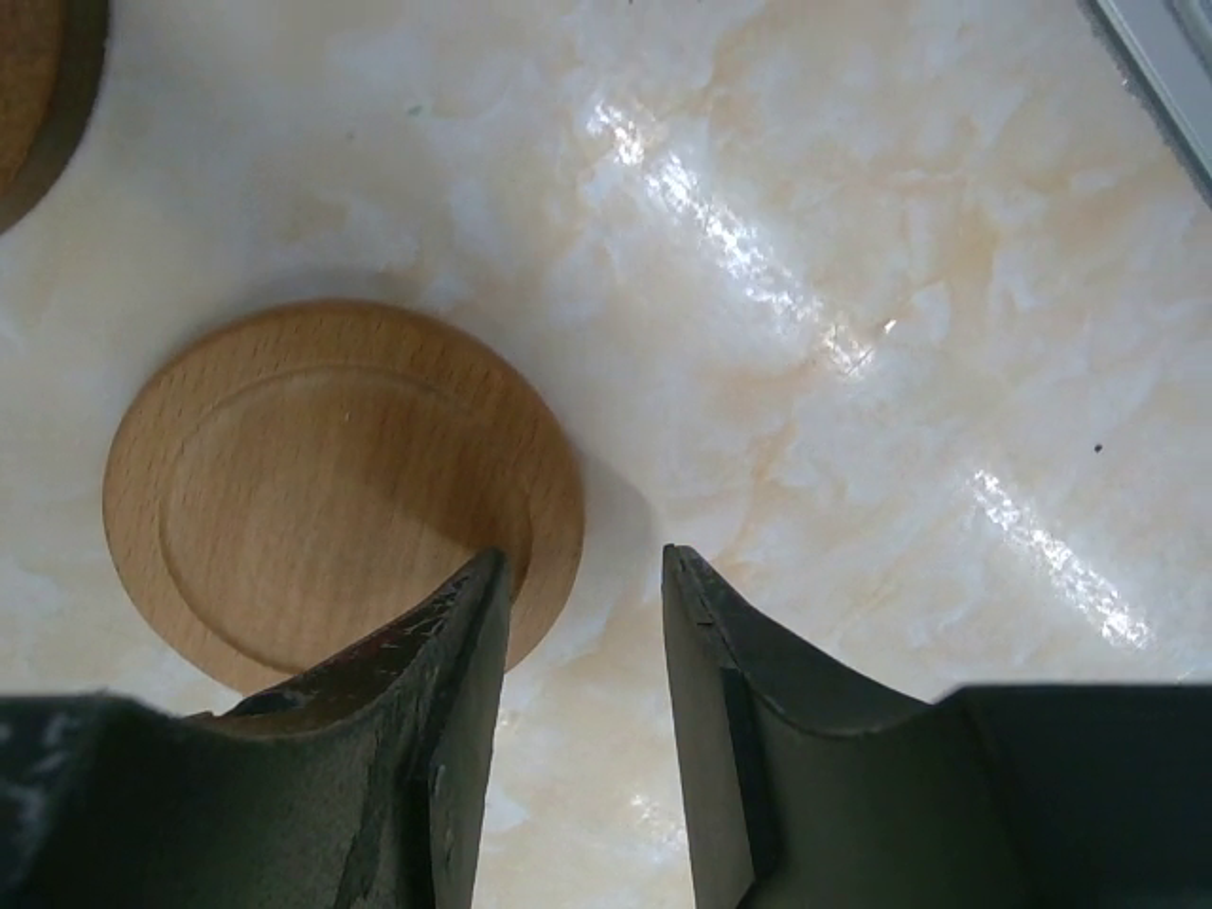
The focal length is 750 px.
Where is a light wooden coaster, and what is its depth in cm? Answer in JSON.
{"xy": [320, 485], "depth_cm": 14.2}
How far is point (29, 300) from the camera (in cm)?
12.7
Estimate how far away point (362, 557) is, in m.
0.149
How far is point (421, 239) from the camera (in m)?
0.131
